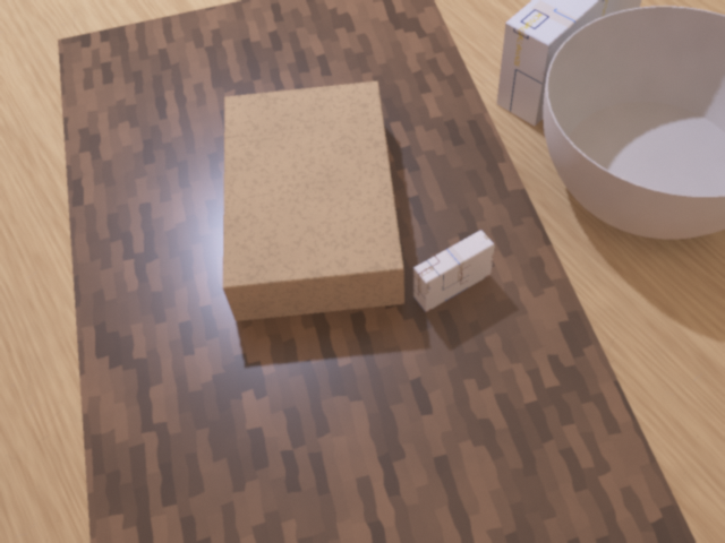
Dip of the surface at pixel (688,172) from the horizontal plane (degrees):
0
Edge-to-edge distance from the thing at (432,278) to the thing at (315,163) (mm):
8
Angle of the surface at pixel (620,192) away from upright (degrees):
3
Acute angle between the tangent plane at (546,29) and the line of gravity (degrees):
90
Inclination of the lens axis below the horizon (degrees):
57
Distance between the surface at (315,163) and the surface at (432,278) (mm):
134
